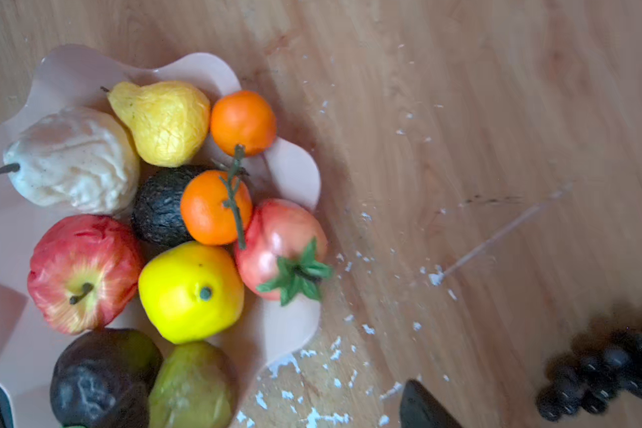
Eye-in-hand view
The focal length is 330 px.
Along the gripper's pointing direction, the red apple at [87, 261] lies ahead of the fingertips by 10.5 cm.
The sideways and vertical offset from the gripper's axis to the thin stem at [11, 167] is 13.2 cm left and 2.9 cm up.
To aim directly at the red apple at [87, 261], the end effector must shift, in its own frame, down.
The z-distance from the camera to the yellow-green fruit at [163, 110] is 20.2 cm.
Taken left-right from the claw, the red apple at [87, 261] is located 11.1 cm left.
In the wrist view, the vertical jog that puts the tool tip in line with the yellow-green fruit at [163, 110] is 4.6 cm up.
